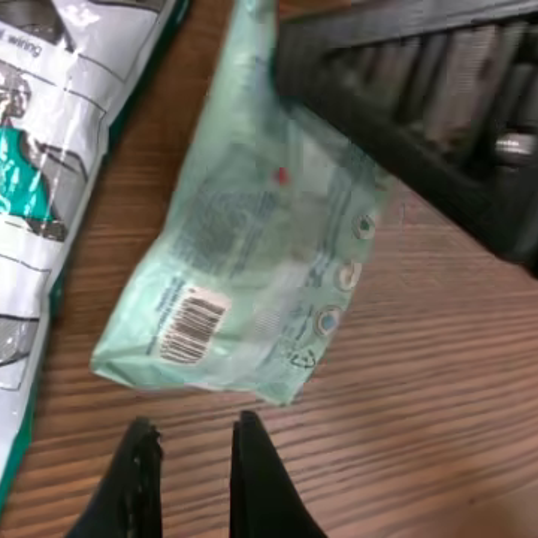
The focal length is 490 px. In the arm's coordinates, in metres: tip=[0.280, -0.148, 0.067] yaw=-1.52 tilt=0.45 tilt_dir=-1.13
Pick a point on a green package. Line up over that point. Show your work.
Green package: pixel (232, 305)
Where the gripper would land: (121, 321)
Error right in the image ~ 0.036 m
Error up in the image ~ 0.002 m
Image right, in the arm's axes = (cos(yaw), sin(yaw)) = (cos(-1.52), sin(-1.52)) = (0.051, -0.999)
Image up, in the arm's axes = (-sin(yaw), cos(yaw)) = (0.999, 0.051)
Move = error right * image right + error up * image up = 0.036 * (0.051, -0.999) + 0.002 * (0.999, 0.051) = (0.004, -0.036) m
Target = tip + move = (0.280, -0.148) + (0.004, -0.036) = (0.284, -0.184) m
Length of the move = sqrt(0.004**2 + (-0.036)**2) = 0.036 m
Lined up to begin with (within 0.02 m)? 0.036 >= 0.02, so no
